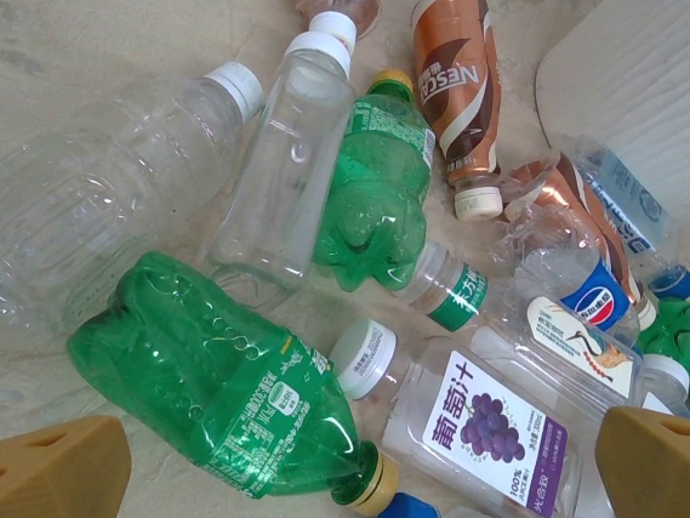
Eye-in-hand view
Need to know if pixel 568,297 is further from the camera than pixel 114,153. -> Yes.
In this picture, how far from the camera is the green bottle at 224,385? -> That's 20 centimetres.
Pixel 216,62: more than 10 centimetres from the lens or not? -> Yes.
What's the depth of pixel 503,430 in this frame? -> Close to 25 centimetres.
how far away is pixel 132,478 from the camera in this shot -> It's 20 centimetres away.
Need the closer of pixel 679,283 and pixel 143,87 to the camera. -> That's pixel 143,87.
What's the straight distance from the green bottle at 224,385 over to pixel 132,478? -> 6 centimetres
